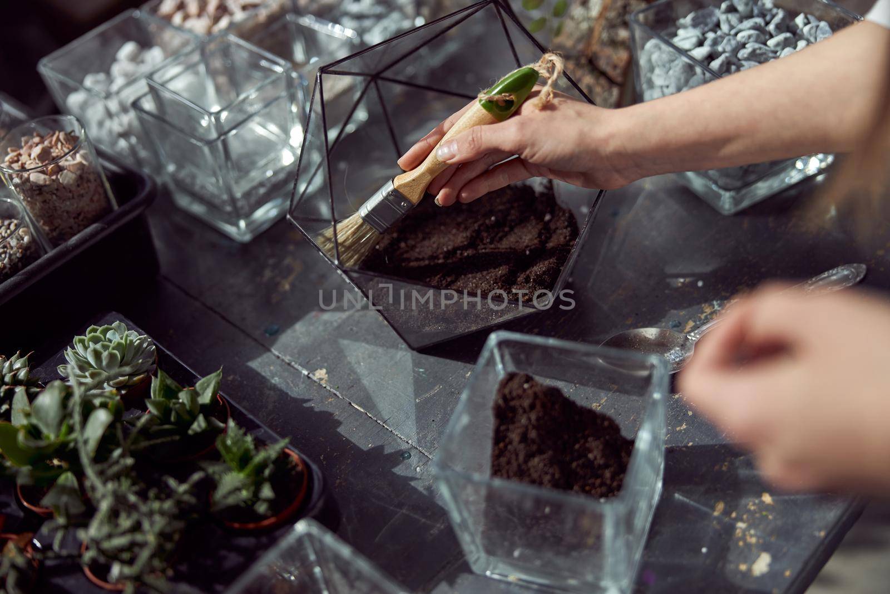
What's the distance between the terracotta pot at column 283, row 512 and the glass cube container at column 226, row 133? 0.309 meters
What's the distance between the wooden handled brush at column 420, row 178 and the metal spoon at column 686, row 342? 0.203 meters
What's the distance between the spot at column 316, row 195 and the spot at column 868, row 141? 0.361 meters
